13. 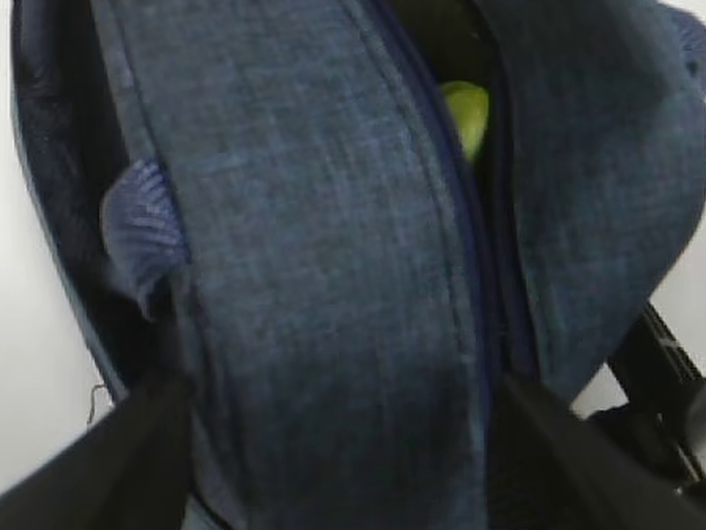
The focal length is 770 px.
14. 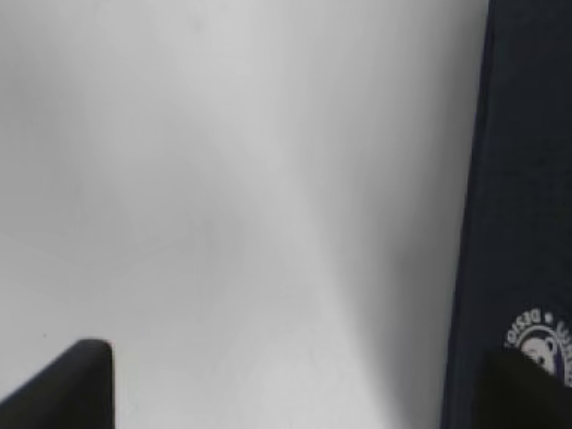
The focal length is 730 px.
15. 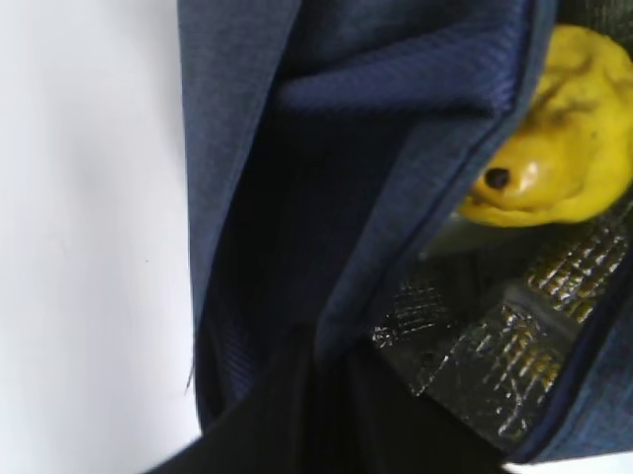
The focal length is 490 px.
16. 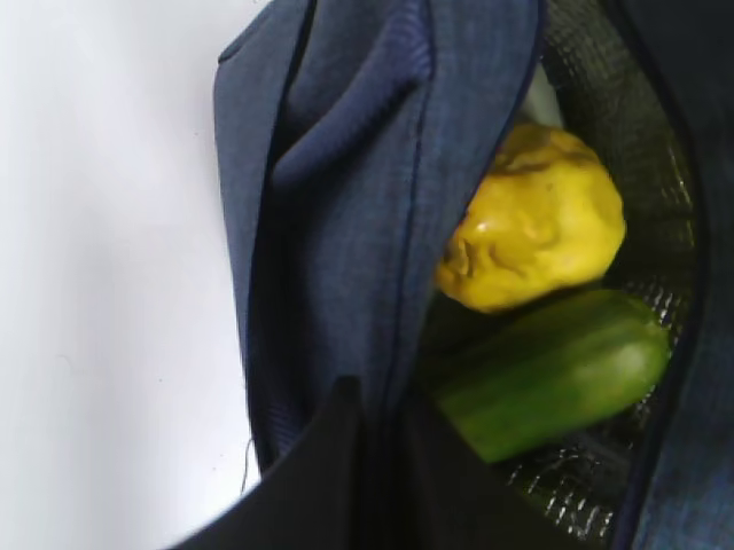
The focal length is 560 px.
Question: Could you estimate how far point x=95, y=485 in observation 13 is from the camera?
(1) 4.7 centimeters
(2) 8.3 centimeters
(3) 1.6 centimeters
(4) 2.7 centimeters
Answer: 2

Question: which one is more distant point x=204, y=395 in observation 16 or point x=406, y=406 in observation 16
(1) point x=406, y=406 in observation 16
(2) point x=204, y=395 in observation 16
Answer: 2

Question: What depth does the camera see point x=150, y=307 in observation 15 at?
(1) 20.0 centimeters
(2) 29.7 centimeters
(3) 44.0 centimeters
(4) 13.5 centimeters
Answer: 2

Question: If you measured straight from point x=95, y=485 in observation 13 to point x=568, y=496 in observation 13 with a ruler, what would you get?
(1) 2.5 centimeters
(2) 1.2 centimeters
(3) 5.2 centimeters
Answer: 3

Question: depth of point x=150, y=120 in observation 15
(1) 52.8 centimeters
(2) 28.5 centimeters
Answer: 2

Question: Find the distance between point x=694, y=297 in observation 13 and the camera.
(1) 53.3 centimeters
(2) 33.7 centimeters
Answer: 2

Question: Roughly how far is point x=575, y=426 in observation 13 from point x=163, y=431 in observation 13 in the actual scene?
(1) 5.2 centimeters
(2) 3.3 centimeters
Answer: 1

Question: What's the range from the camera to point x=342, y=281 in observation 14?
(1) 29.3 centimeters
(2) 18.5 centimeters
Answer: 1

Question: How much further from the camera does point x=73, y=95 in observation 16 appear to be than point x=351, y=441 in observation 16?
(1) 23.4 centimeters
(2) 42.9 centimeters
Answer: 1

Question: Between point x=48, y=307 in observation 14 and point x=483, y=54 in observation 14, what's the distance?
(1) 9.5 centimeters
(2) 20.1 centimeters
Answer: 2

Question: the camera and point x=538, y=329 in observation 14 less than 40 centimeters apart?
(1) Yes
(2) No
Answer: 1

